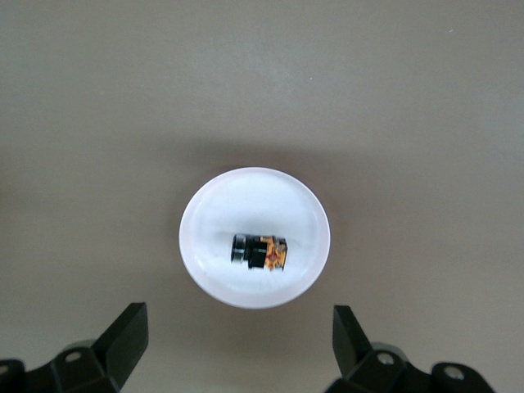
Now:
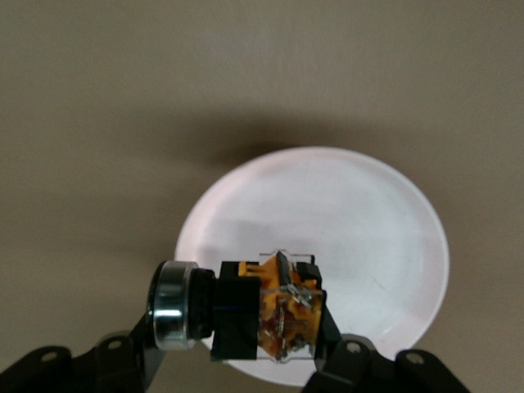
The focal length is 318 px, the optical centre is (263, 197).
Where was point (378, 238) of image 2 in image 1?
[295, 217]
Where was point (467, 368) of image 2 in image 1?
[359, 299]
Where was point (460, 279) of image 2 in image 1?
[347, 241]
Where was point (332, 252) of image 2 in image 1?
[269, 227]
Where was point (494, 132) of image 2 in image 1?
[352, 155]
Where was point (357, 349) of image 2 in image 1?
on the gripper
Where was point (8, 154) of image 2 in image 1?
[81, 175]
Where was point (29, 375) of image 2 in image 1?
on the gripper
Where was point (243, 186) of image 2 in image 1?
[216, 189]
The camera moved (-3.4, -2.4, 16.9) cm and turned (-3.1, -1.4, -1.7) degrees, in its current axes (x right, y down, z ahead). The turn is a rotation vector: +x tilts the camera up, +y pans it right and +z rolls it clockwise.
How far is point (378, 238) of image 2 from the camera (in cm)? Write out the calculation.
In image 1: (295, 217)
Lens distortion: small
With the camera's turn undone = (295, 217) rotated by (3.1, 1.4, 1.7) degrees = (302, 201)
Shift in x = 302 - 378 = -76 px
Pixels from centre = 302 - 263 = 39 px
Depth = (focal length * move right - pixels from centre * move ahead) / shift = (318 * (-3.4) - 39 * 16.9) / (-76) = (-1081.2 - 659.1) / (-76) = -1740.3 / (-76) = 22.9 cm
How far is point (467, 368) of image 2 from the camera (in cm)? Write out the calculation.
In image 1: (359, 299)
Lens distortion: small
With the camera's turn undone = (359, 299) rotated by (3.1, 1.4, 1.7) degrees = (363, 284)
Shift in x = 363 - 467 = -104 px
Pixels from centre = 363 - 263 = 100 px
Depth = (focal length * move right - pixels from centre * move ahead) / shift = (318 * (-3.4) - 100 * 16.9) / (-104) = (-1081.2 - 1690) / (-104) = -2771.2 / (-104) = 26.6 cm
